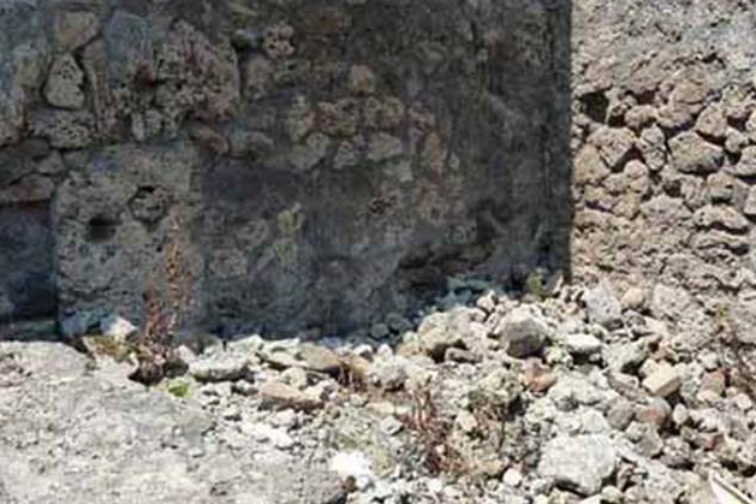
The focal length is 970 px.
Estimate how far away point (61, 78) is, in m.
2.959
